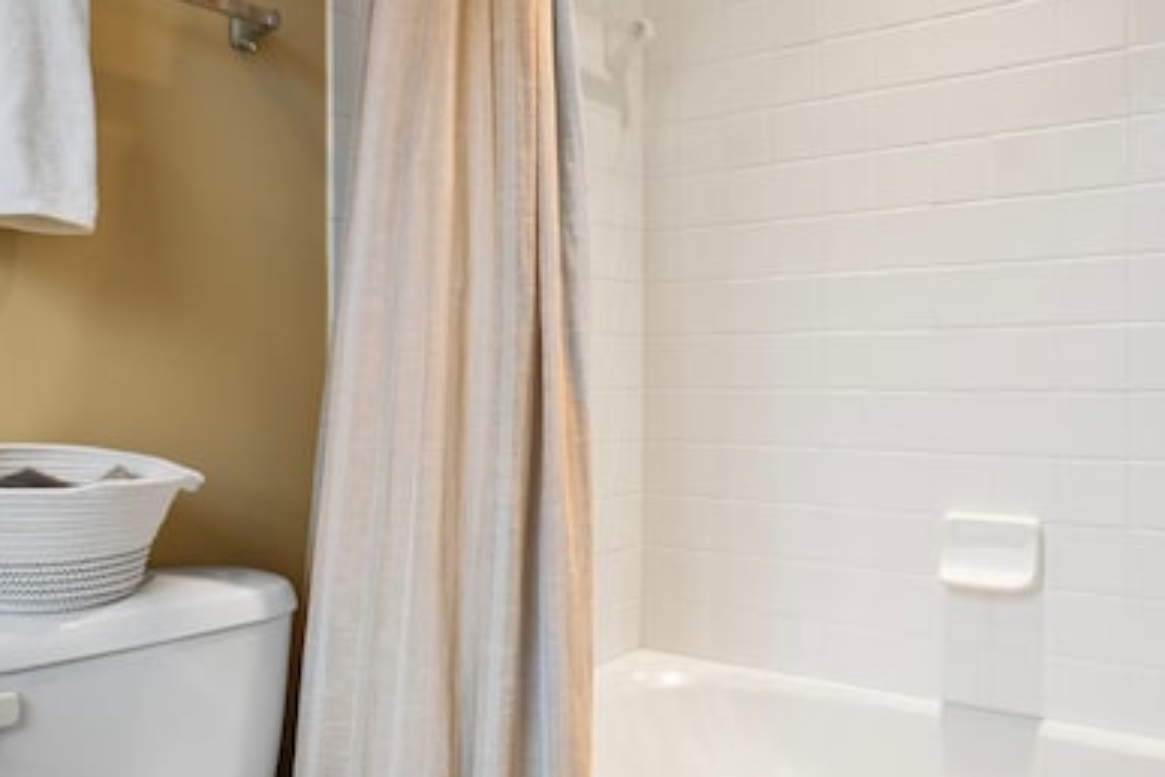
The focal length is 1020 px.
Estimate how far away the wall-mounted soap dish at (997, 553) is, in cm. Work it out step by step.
Endpoints: (939, 553), (1043, 553)
True span: about 18.3 cm
Span in pixels = 1043 - 939 = 104 px
Depth = focal length * true span / span in pixels = 1020 * 18.3 / 104 = 179.5 cm
